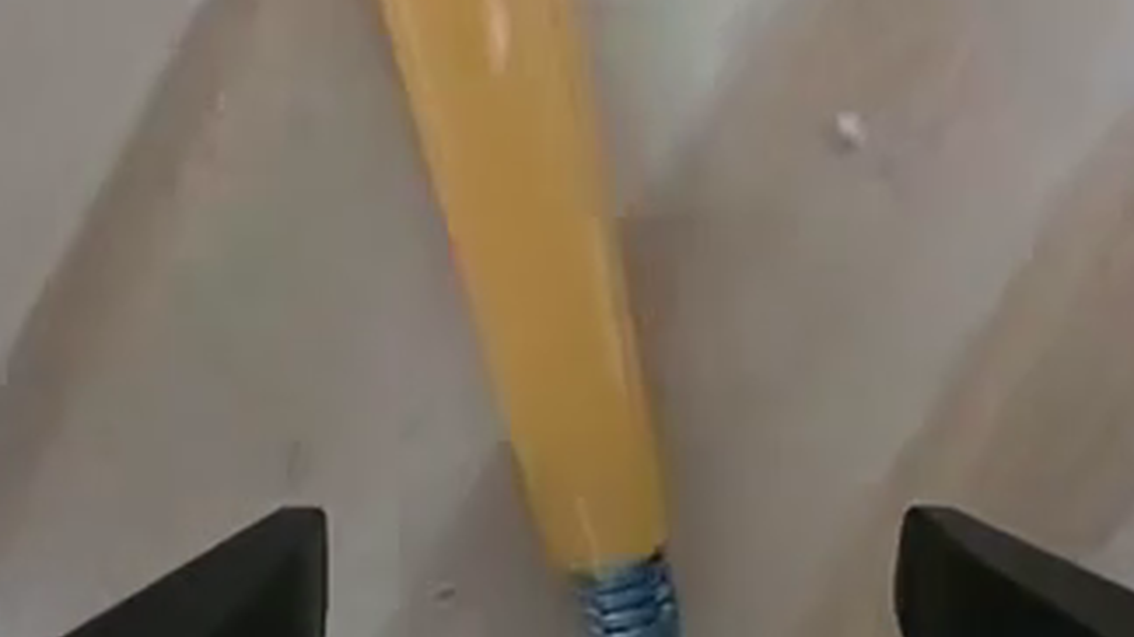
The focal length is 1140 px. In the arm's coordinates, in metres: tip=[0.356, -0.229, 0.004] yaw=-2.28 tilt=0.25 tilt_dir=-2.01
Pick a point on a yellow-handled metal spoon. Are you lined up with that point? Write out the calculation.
Yellow-handled metal spoon: at (505, 278)
Spot straight below the gripper: (605, 524)
Offset right in the picture ≈ -0.010 m
Offset up in the picture ≈ 0.026 m
Picture right, in the arm's axes = (cos(yaw), sin(yaw)) = (cos(-2.28), sin(-2.28)) = (-0.651, -0.759)
Picture up, in the arm's axes = (-sin(yaw), cos(yaw)) = (0.759, -0.651)
Move = offset right × picture right + offset up × picture up = -0.010 × (-0.651, -0.759) + 0.026 × (0.759, -0.651) = (0.026, -0.009) m
Target = tip + move = (0.356, -0.229) + (0.026, -0.009) = (0.382, -0.238) m
Length of the move = √(0.026² + (-0.009)²) = 0.028 m
Lined up (within 0.02 m)? 0.028 ≥ 0.02, so no
